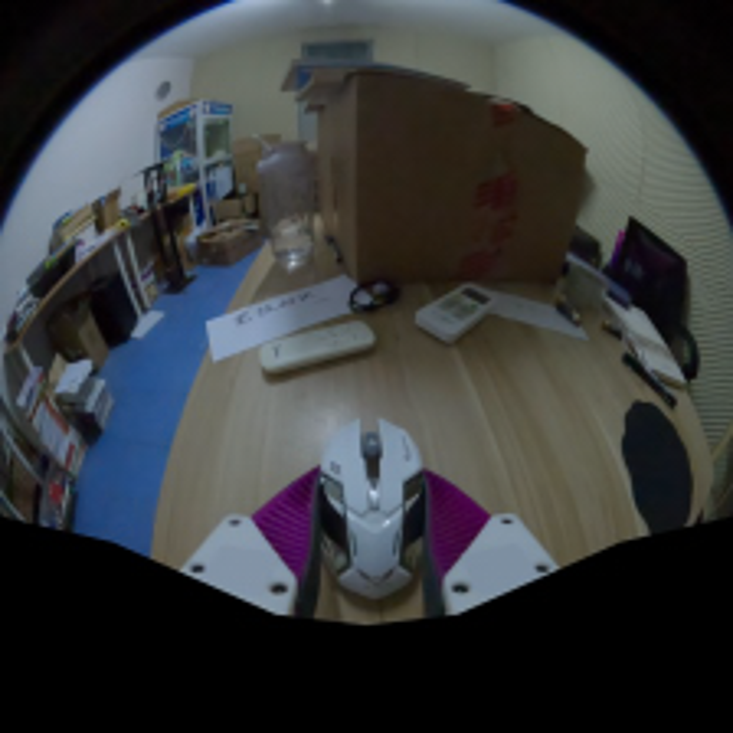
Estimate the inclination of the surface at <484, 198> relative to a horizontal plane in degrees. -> 89°
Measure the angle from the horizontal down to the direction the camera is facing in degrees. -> 44°
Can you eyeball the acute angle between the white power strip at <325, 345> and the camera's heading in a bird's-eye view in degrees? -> 67°
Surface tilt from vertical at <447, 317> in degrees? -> 88°
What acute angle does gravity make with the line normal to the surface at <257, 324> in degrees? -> 1°
